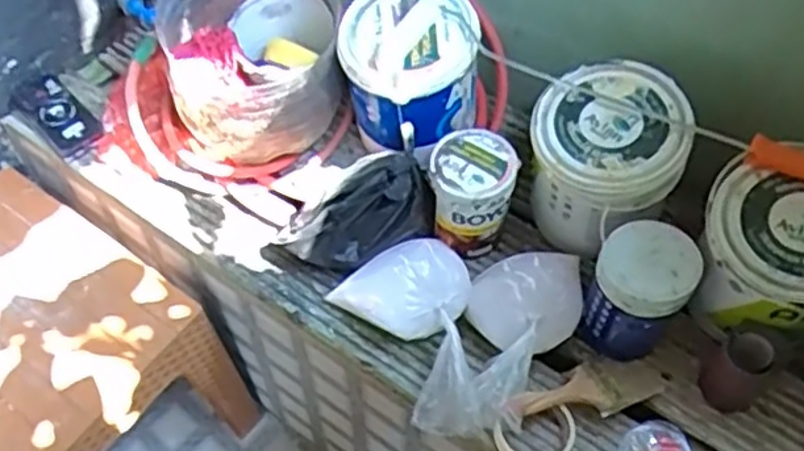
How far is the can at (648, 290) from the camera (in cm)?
98.1
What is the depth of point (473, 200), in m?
1.031
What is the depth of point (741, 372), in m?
0.931
